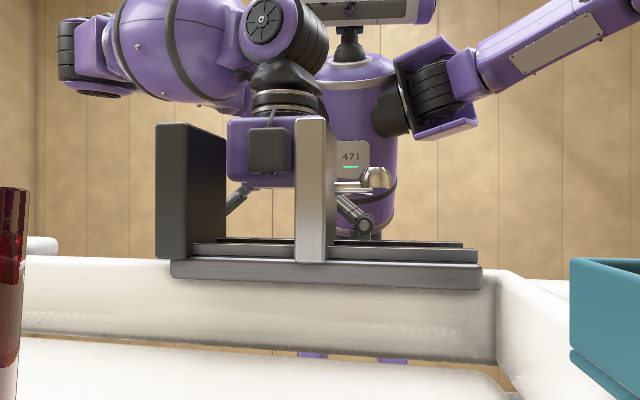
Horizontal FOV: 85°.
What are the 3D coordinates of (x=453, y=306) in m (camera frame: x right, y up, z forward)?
(0.083, -0.066, 0.218)

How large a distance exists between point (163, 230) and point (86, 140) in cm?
222.5

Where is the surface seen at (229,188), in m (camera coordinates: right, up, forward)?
(-0.489, 0.062, 1.898)

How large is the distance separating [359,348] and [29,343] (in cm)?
22.5

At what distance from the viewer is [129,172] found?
1991 mm

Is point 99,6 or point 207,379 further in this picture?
point 99,6

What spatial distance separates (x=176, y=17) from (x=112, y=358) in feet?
0.94

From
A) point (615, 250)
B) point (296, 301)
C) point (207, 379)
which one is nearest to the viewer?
point (207, 379)

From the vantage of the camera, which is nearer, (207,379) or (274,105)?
(207,379)

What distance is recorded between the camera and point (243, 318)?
0.24 m

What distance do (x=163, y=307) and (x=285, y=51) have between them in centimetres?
22.9

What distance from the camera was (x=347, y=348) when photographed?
0.747 feet

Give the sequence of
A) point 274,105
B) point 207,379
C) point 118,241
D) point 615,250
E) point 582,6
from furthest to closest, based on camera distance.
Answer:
point 118,241
point 615,250
point 582,6
point 274,105
point 207,379

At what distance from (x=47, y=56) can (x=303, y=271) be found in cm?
260.9

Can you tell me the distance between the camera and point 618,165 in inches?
63.18

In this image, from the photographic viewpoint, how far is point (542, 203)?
1.65m

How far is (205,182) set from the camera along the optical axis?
0.838ft

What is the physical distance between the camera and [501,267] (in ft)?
5.52

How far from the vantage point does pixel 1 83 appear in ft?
6.25

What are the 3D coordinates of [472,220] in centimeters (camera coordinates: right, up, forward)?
(74.0, -9.9, 170.3)

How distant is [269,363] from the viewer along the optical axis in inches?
8.33

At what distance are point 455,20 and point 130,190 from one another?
1.94m

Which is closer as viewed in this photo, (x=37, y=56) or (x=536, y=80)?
(x=536, y=80)
